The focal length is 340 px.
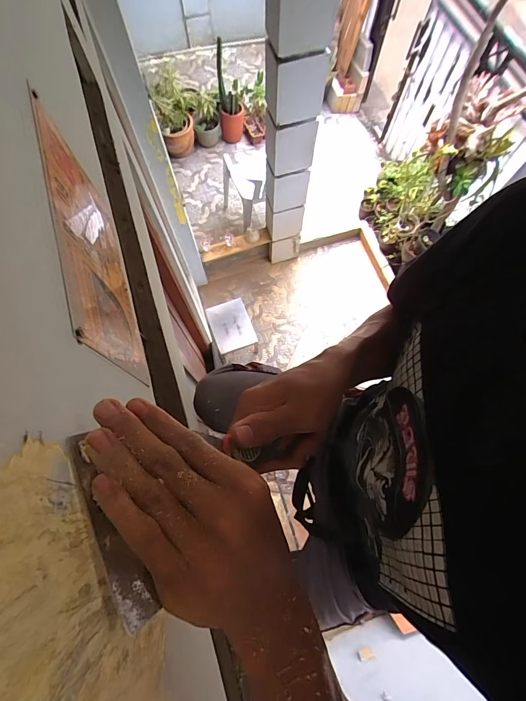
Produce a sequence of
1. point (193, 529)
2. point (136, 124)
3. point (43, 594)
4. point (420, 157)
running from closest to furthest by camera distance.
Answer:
point (43, 594), point (193, 529), point (136, 124), point (420, 157)

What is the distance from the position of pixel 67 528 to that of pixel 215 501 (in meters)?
0.07

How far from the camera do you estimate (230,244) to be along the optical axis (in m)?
2.68

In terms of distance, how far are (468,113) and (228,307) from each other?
6.346ft

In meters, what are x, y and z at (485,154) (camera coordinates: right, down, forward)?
(1.348, -1.189, 2.071)

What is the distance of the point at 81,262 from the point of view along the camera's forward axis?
276mm

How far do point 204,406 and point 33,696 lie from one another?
0.56m

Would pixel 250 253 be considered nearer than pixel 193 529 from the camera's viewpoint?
No

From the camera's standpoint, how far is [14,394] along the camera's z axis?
594 mm

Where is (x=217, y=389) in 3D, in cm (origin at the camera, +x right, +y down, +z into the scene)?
(-8.9, 7.6, 67.2)

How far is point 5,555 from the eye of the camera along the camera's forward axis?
0.12 meters

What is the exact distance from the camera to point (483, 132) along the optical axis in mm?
2003

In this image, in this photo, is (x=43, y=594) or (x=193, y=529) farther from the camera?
(x=193, y=529)

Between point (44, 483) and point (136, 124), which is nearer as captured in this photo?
point (44, 483)

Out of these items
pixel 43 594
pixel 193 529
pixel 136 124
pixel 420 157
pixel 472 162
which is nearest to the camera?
pixel 43 594

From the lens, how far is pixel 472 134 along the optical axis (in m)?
2.03

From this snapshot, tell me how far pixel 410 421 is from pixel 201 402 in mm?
443

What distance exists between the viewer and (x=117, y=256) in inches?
15.97

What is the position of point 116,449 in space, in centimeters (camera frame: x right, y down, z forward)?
(-7.8, 5.3, 18.3)

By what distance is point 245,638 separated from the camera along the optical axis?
0.634 ft

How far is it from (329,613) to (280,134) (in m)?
1.98

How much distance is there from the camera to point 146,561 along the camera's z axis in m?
0.17

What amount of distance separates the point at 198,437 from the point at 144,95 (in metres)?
1.69
